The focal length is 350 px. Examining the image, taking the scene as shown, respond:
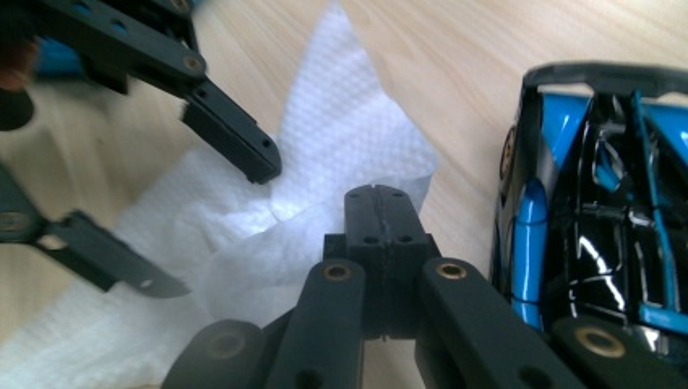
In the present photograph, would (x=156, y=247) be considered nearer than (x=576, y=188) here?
No

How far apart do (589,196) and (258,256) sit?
3.90 inches

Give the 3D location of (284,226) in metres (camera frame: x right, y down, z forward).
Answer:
(-0.019, 0.010, 0.113)

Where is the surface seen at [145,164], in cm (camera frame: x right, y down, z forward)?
(-9.4, -1.4, 16.7)

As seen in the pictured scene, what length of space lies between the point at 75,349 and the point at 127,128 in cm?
11.2

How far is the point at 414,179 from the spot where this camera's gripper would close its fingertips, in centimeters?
2.3

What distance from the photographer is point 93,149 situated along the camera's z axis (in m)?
0.18

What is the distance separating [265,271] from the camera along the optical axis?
106mm

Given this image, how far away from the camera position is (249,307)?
10.4 centimetres

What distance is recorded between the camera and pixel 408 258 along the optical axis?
0.240 feet

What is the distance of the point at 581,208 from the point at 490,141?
0.06 metres

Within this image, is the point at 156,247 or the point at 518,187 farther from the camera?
the point at 156,247

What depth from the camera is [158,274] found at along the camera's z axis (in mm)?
106

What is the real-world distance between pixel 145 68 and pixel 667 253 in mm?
164

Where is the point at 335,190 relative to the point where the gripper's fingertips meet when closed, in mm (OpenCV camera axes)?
(-12, -8, 2)

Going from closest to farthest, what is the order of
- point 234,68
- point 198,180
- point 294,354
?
point 294,354 < point 198,180 < point 234,68

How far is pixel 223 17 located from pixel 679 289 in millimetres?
251

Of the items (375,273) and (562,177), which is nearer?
(375,273)

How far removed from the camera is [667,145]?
10.7 cm

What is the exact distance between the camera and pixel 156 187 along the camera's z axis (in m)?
0.16

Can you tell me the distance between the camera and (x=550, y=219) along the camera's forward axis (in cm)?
10.2

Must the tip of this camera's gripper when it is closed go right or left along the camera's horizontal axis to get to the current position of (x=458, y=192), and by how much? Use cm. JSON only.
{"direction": "right", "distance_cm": 3.7}

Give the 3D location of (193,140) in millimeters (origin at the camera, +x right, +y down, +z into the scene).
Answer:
(-73, -26, 172)

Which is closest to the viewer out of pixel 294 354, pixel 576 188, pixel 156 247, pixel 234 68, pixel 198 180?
pixel 294 354

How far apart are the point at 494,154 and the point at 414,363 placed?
0.09 metres

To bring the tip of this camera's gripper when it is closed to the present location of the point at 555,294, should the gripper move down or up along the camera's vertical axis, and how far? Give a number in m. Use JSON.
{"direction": "down", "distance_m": 0.020}

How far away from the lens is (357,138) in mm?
116
